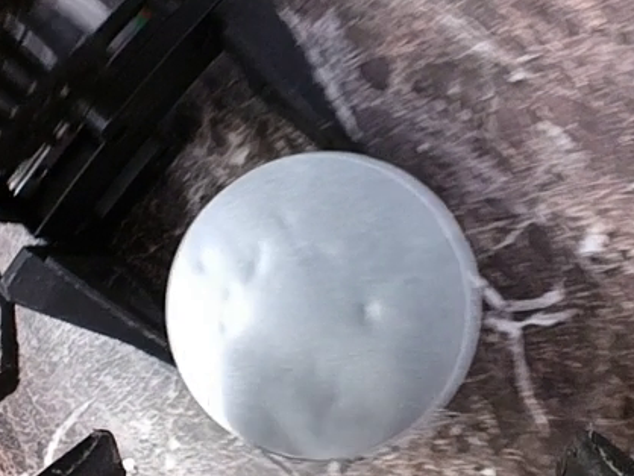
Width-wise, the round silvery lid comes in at 3.2 inches.
